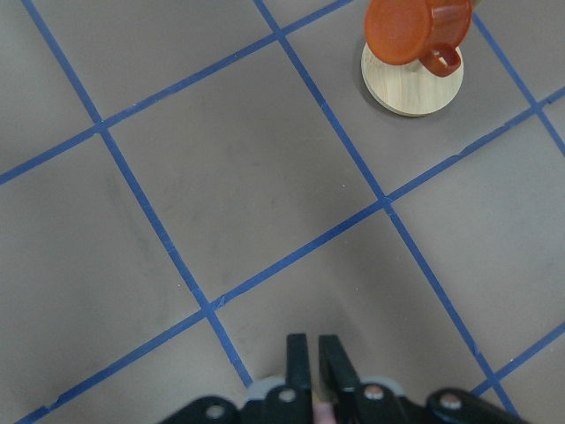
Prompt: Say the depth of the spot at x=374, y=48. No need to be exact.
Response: 37 centimetres, roughly.

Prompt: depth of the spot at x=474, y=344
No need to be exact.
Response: The camera is 47 centimetres from the spot at x=474, y=344.

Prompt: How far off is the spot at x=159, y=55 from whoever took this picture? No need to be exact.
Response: 48 centimetres or so.

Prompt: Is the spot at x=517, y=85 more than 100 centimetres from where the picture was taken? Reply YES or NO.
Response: NO

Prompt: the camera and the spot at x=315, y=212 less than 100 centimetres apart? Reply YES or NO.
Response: YES

